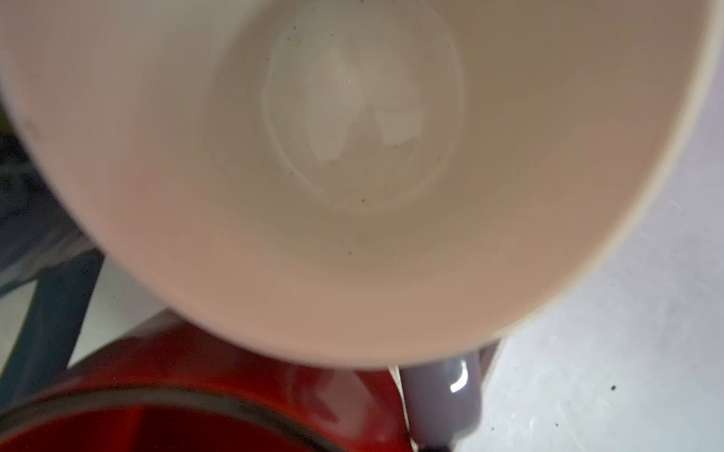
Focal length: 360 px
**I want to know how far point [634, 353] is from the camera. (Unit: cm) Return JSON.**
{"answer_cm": 13.6}

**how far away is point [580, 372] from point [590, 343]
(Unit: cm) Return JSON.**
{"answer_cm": 1.2}

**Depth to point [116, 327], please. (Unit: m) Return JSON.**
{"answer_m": 0.137}

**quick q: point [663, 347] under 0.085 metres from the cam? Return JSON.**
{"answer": false}

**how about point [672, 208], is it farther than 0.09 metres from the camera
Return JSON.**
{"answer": true}

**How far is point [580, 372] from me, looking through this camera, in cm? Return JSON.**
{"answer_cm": 13.8}

